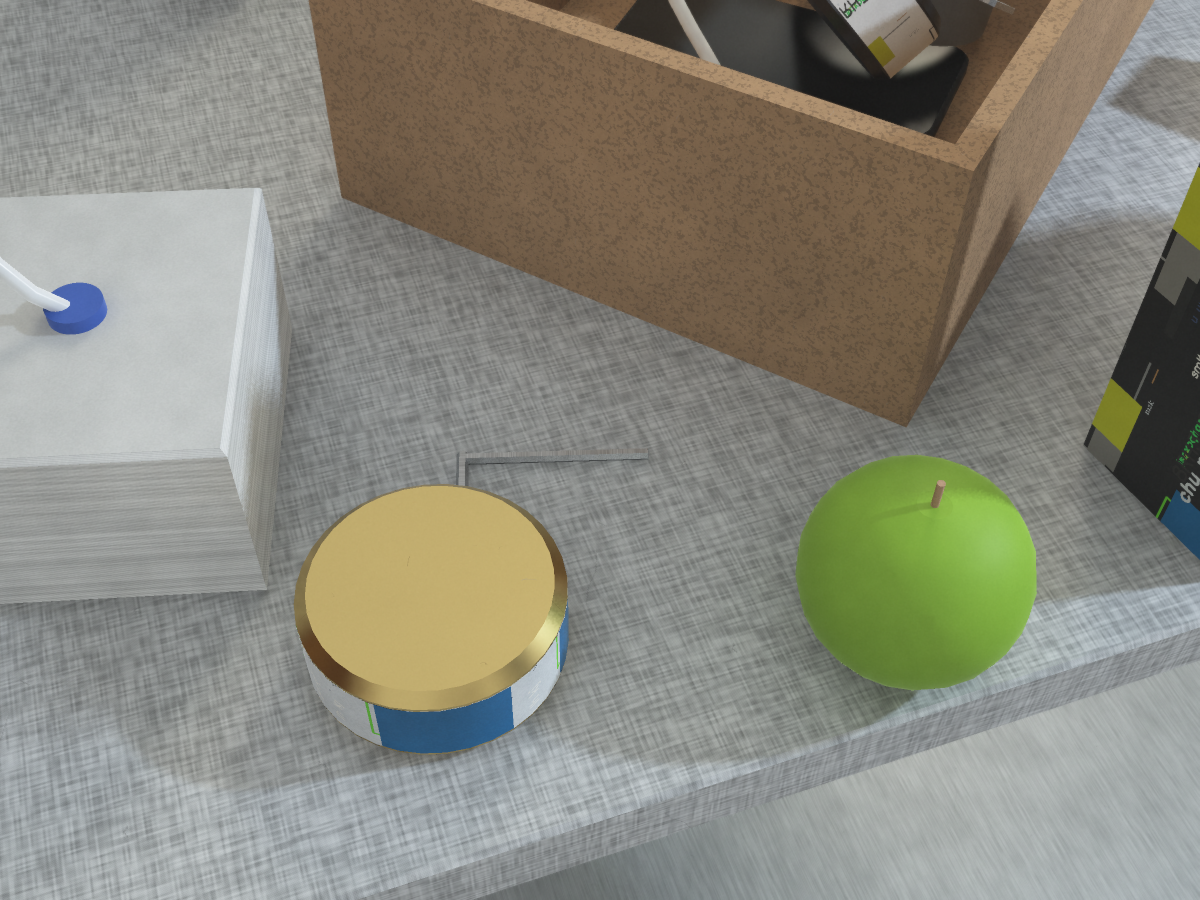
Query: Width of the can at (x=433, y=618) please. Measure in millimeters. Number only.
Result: 83
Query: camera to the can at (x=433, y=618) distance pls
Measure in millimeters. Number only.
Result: 432
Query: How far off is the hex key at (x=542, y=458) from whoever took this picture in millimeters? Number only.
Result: 515
